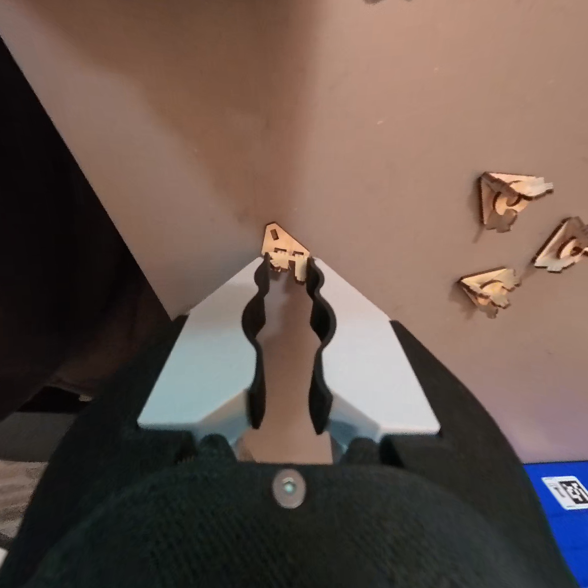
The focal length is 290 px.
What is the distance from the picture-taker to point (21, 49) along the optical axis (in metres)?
0.105

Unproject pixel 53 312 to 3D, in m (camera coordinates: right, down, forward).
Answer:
(-0.133, 0.010, 0.161)

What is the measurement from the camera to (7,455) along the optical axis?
13.02 inches

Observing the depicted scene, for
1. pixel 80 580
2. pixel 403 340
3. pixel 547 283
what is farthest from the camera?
pixel 547 283

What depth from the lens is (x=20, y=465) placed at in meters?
1.511

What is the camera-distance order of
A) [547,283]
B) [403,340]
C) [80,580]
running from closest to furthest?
[80,580]
[403,340]
[547,283]

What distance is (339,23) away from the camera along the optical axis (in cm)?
10.9

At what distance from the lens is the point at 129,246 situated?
0.507 feet

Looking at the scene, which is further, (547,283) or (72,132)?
(547,283)

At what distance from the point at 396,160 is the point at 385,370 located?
10.9cm

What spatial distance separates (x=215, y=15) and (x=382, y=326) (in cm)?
12.7

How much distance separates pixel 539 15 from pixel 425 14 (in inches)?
1.80

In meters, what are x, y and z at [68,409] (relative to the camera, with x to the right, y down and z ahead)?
(-0.244, 0.124, 0.318)

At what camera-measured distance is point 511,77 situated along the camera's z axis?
4.88 inches

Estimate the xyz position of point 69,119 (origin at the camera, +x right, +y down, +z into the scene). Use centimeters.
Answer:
(-9.4, -7.3, 11.9)

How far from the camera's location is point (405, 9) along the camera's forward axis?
10.8cm

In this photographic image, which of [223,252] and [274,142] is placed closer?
[274,142]

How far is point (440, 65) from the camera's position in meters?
0.120

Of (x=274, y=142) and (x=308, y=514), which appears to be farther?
(x=274, y=142)

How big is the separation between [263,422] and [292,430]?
0.030 m

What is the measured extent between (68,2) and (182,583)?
0.167 m

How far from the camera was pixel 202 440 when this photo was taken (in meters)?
0.064

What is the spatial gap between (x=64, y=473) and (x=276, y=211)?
0.126 m
